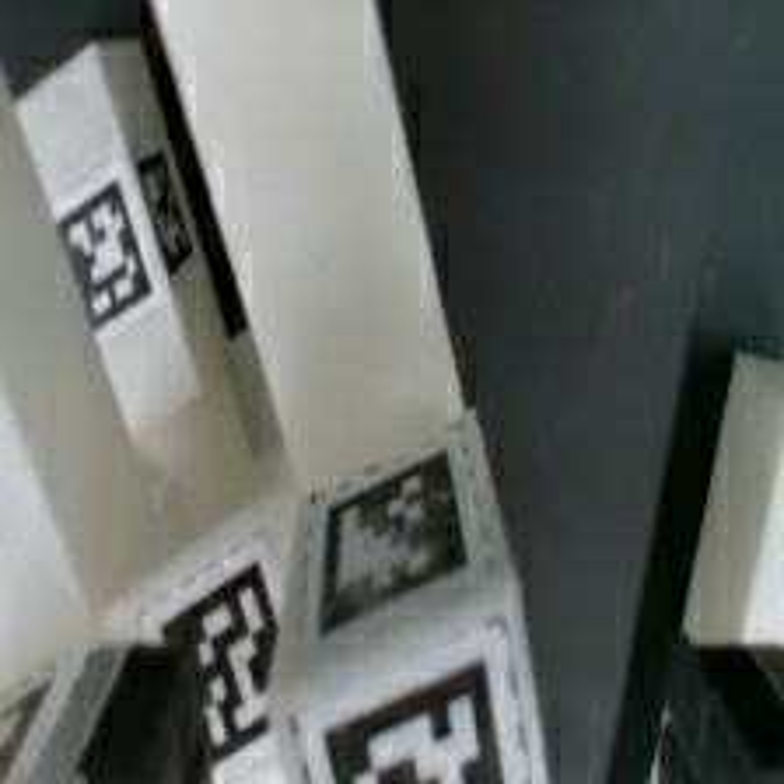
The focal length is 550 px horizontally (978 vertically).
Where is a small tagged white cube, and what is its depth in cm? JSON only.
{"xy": [404, 642], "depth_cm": 6.5}
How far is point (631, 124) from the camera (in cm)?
18.7
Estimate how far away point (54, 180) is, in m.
0.153
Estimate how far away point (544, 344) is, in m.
0.200
